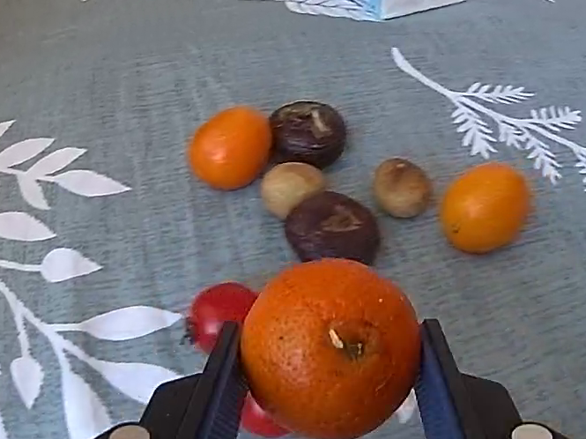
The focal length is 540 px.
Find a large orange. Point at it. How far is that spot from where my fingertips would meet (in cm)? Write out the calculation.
Where the fingertips would meet: pixel (328, 338), depth ≈ 13.1 cm
Large orange: pixel (328, 332), depth ≈ 10.1 cm
Forward = object depth − fingertip depth = 10.1 − 13.1 = -3.0 cm
Right of the fingertips ≈ 0.0 cm
Down from the fingertips ≈ -0.9 cm
Total distance = √(forward² + right² + down²) = √((-3.0)² + 0.0² + (-0.9)²) = 3.1 cm
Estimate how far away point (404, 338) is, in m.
0.106
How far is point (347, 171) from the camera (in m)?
0.272
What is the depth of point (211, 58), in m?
0.331
